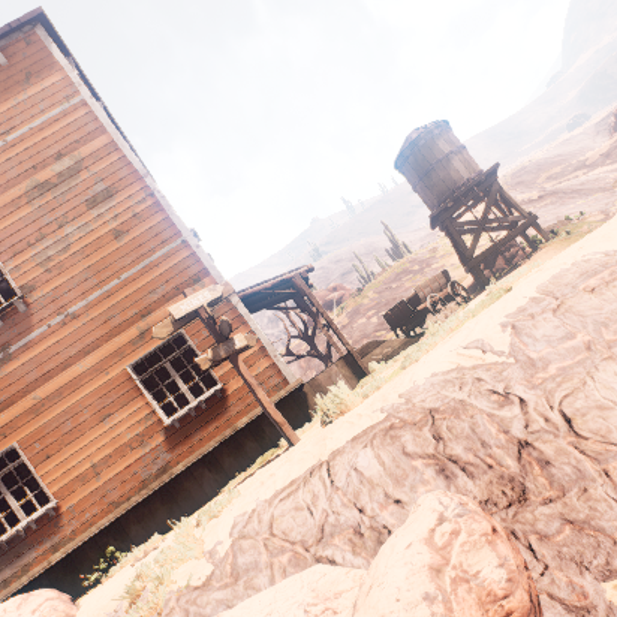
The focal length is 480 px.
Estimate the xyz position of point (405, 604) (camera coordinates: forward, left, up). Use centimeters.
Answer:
(294, -63, -194)

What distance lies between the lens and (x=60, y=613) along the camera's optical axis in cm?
603

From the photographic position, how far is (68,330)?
10.5 meters

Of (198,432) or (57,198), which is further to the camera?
(57,198)

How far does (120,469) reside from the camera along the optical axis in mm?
9912

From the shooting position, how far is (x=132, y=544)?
383 inches

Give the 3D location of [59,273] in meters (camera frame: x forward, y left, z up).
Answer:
(10.76, 5.27, 0.70)

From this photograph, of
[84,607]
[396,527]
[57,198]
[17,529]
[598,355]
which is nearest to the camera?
[396,527]

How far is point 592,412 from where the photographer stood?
4095mm

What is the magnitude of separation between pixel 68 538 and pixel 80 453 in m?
1.68

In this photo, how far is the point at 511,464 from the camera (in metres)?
4.09

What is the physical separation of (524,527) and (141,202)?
33.0ft

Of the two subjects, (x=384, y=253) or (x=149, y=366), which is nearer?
(x=149, y=366)

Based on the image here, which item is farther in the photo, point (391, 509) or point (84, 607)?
point (84, 607)

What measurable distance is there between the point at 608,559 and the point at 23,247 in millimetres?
11662

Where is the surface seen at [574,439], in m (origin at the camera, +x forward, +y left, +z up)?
(3.99, -2.36, -1.16)

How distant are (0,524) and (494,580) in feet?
34.1

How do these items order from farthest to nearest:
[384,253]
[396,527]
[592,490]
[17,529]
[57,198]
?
[384,253] > [57,198] > [17,529] > [396,527] > [592,490]

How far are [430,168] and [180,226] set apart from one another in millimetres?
10932

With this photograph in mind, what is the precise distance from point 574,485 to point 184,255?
902 centimetres

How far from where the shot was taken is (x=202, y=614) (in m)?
4.40

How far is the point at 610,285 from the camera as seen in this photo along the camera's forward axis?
495 centimetres

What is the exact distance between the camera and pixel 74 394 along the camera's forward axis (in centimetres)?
1024
